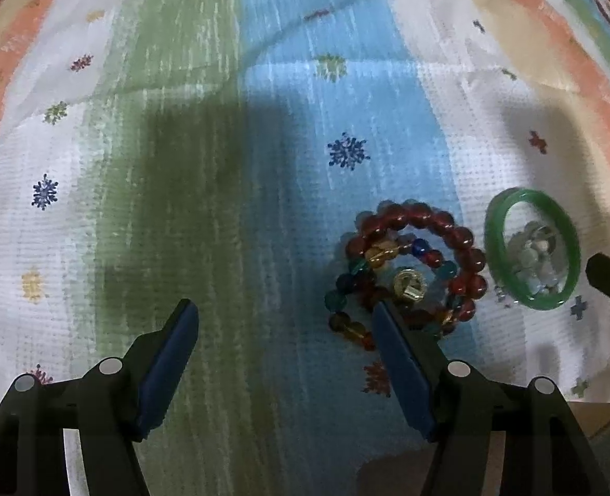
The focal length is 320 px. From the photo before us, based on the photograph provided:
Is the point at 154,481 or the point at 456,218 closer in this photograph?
the point at 154,481

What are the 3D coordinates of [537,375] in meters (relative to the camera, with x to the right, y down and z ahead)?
(0.139, 0.078, 0.142)

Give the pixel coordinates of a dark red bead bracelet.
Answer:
[460, 236]

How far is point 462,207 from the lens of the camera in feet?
0.523

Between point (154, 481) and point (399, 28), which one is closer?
point (154, 481)

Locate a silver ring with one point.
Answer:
[533, 255]

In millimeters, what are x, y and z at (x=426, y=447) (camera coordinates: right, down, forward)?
(63, 103, 133)

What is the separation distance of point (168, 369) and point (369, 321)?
0.307ft

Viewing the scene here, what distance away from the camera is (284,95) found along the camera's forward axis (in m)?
0.169

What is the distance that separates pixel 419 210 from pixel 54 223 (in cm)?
20.2

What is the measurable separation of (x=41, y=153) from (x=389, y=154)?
219 millimetres

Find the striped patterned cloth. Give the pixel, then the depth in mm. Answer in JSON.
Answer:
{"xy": [196, 101], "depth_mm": 166}

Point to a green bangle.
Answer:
(494, 240)

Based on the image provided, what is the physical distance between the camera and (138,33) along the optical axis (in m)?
0.177

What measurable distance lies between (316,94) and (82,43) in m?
0.203

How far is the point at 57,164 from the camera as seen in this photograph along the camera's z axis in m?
0.149

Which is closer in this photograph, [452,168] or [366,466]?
[366,466]

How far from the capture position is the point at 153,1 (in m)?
0.186

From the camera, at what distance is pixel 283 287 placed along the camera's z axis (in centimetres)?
14.6

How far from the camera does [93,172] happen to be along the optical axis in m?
0.151

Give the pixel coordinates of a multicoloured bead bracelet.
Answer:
(340, 298)

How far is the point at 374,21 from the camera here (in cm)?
18.5

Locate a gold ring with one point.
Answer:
[409,285]
